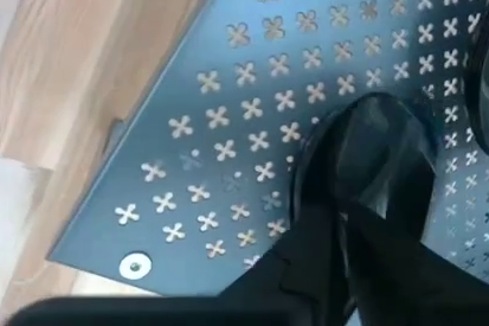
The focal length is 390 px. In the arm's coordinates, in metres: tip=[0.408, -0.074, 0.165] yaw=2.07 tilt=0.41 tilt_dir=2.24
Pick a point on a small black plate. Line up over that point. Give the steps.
Small black plate: pixel (366, 155)
Spot straight below the gripper: (312, 191)
Error right in the picture ~ 0.014 m
Error up in the picture ~ 0.013 m
Picture right, in the arm's axes = (cos(yaw), sin(yaw)) = (cos(2.07), sin(2.07)) = (-0.479, 0.878)
Picture up, in the arm's axes = (-sin(yaw), cos(yaw)) = (-0.878, -0.479)
Move = error right * picture right + error up * picture up = 0.014 * (-0.479, 0.878) + 0.013 * (-0.878, -0.479) = (-0.018, 0.006) m
Goal = tip + move = (0.408, -0.074) + (-0.018, 0.006) = (0.390, -0.068) m
Distance to move = sqrt((-0.018)**2 + 0.006**2) = 0.019 m
Lined up to begin with (within 0.02 m)? 0.019 < 0.02, so yes
